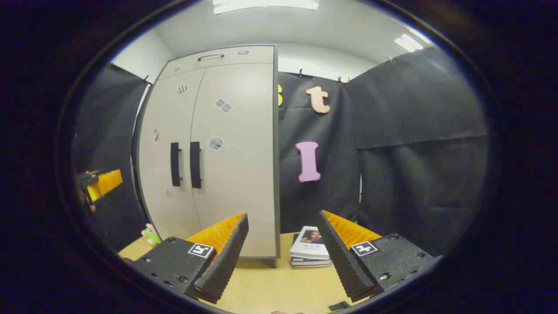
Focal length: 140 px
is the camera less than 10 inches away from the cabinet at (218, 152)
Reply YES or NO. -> NO.
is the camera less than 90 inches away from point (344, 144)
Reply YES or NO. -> YES.
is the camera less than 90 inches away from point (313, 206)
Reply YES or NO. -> YES.
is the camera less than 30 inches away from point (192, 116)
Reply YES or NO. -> YES.
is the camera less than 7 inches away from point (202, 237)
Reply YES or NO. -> YES.
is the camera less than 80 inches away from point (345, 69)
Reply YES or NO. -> YES.
